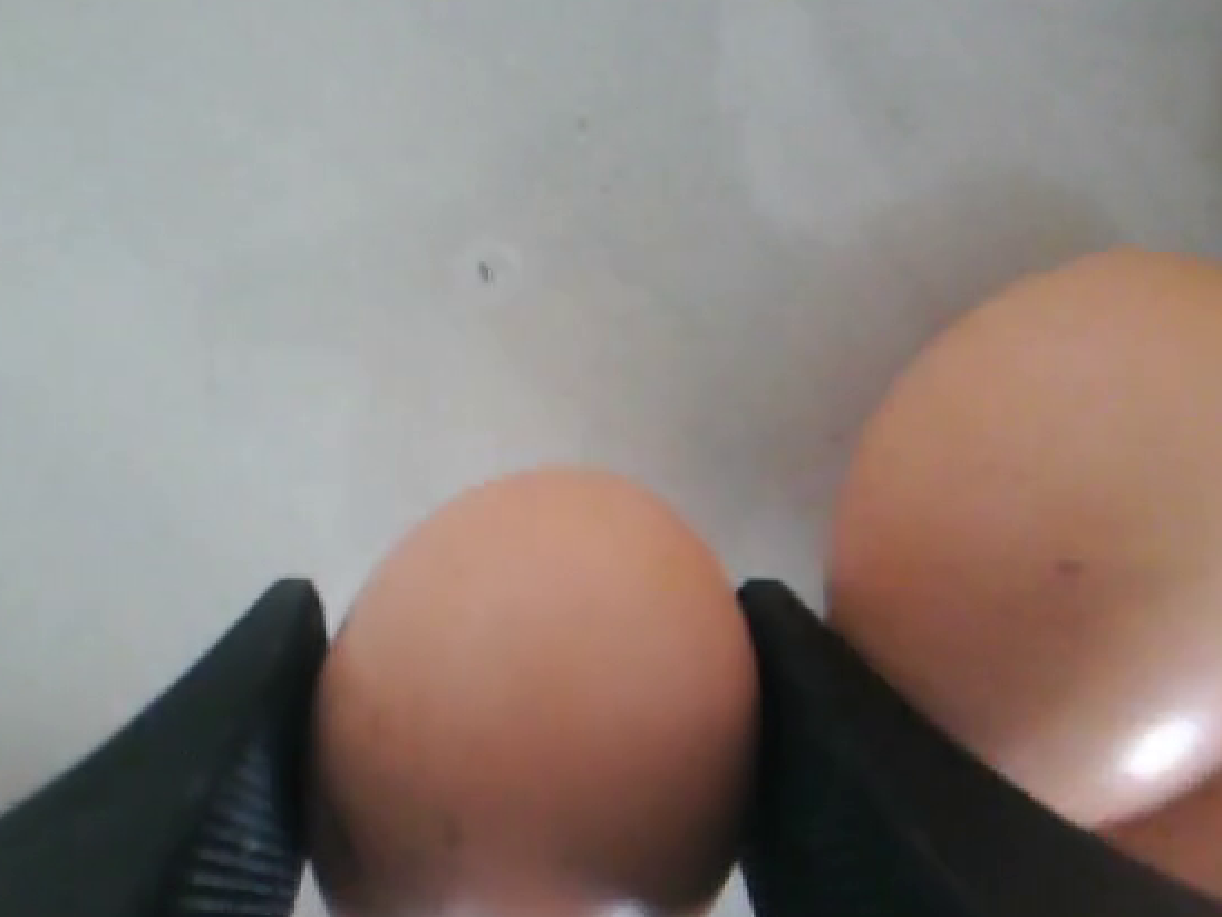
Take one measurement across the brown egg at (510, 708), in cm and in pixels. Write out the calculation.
Physical span ≈ 3.8 cm
Opposite edges: (317, 708), (757, 708)
Span in pixels = 757 - 317 = 440 px
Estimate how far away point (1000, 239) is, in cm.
12.8
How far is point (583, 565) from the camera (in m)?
0.090
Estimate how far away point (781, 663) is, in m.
0.099
